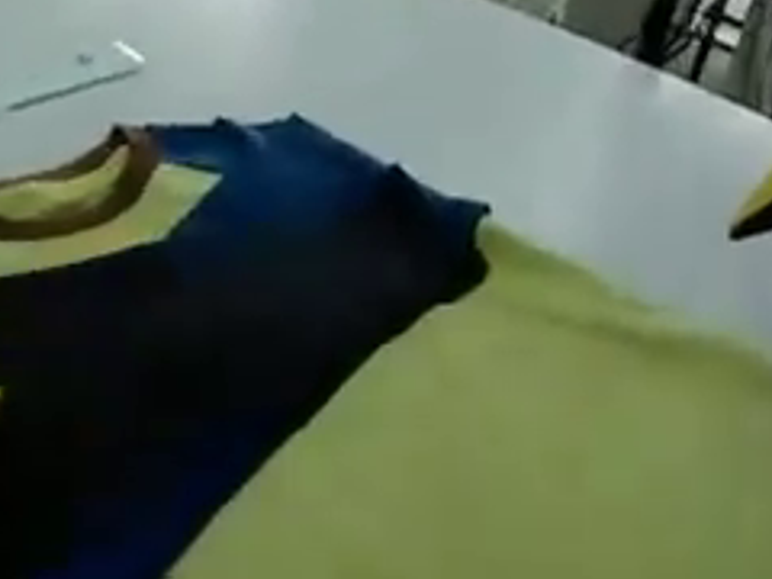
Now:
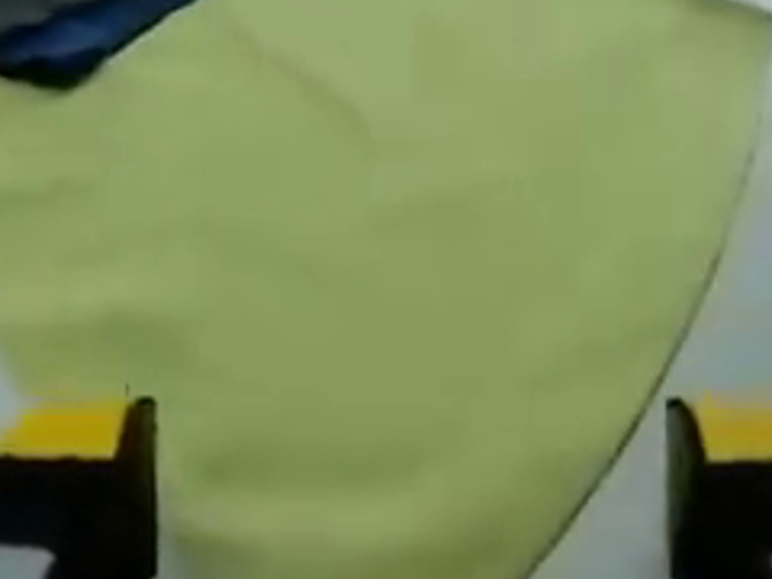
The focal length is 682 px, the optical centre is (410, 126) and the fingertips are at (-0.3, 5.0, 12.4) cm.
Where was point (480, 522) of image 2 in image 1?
out of view
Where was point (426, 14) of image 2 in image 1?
[505, 489]
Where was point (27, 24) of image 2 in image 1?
[55, 520]
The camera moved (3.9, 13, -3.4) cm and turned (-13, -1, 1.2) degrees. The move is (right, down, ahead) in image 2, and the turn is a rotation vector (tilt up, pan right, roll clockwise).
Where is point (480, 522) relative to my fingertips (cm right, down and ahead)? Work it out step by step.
In image 1: out of view, so can't triangulate
Estimated depth ≈ 13.2 cm
Right of the camera ≈ 1.6 cm
Down from the camera ≈ 8.8 cm
From the fingertips = (right, down, depth) − fingertips = (1.6, 8.8, 13.2) − (-0.3, 5.0, 12.4) = (1.9, 3.8, 0.8) cm
Is that point where the fingertips would close? no
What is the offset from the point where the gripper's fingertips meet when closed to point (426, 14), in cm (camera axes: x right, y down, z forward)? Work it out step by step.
In image 1: (505, 489)
Lens distortion: too large to triangulate
Estimated depth ≈ 29.0 cm
Right of the camera = (x − centre x) × depth ÷ focal length = (426 − 410) × 29.0 ÷ 682 = 0.7 cm
Down from the camera = (y − centre y) × depth ÷ focal length = (14 − 126) × 29.0 ÷ 682 = -4.8 cm
From the fingertips = (right, down, depth) − fingertips = (0.7, -4.8, 29.0) − (-0.3, 5.0, 12.4) = (1.0, -9.8, 16.6) cm
Is that point where the fingertips would close? no
